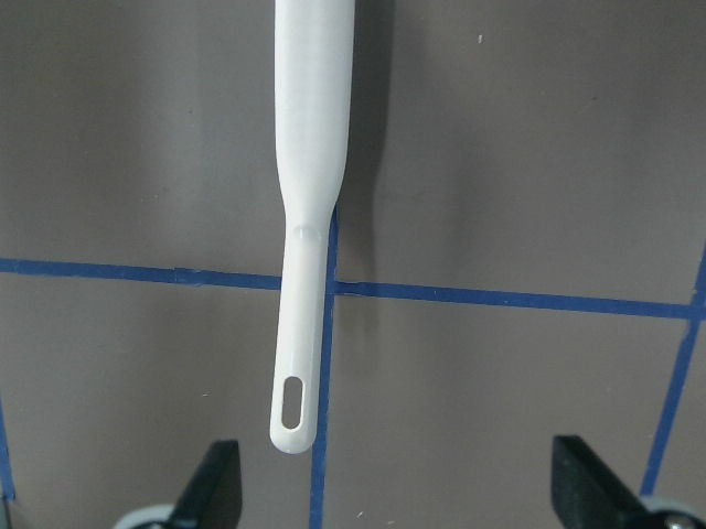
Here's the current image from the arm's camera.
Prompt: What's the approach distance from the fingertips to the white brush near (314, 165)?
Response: The fingertips would come level with the white brush near (314, 165) after a forward move of 0.112 m.

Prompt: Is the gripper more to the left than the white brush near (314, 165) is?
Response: No.

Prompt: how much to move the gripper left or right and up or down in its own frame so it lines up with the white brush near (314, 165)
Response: The in-plane displacement from the gripper axis to the white brush near (314, 165) amounts to 0.033 m left and 0.100 m up.

